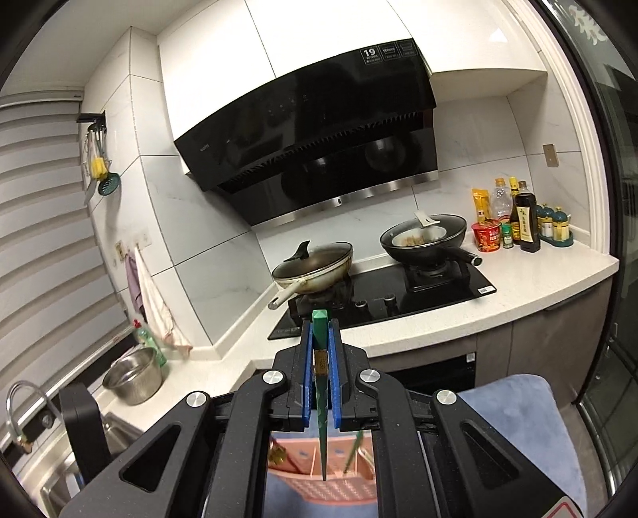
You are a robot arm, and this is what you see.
Prompt: Is the spot at (222,190) out past 2 m from the camera?
Response: Nope

Prompt: Of the spot at (431,181) and the spot at (121,276), which one is farther from the camera?
Response: spot at (431,181)

Prompt: Could you estimate how far the spot at (316,306) is from the camera (metres)?
Response: 0.915

Prompt: What is the depth value of the spot at (280,163) (metres)?
Response: 0.873

